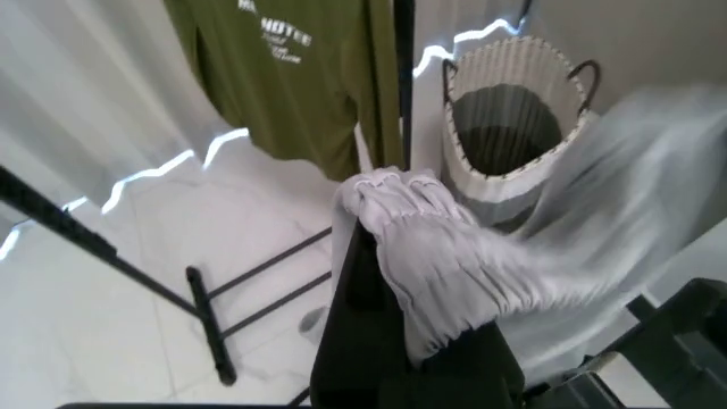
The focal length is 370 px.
Query: Out of pixel (420, 72) and pixel (687, 64), which one is the farther away?
Result: pixel (420, 72)
Query: What's the depth of pixel (514, 156) in this frame? Answer in mm. Leave out the unit.
Result: 1277
Query: Distance of pixel (544, 35) from the lens? Answer in mm. Leave out the unit.
Result: 1515
Query: Based on this photo, what's the distance between pixel (86, 22) and pixel (514, 156)? Answer in mm. Leave out the unit.
Result: 1359
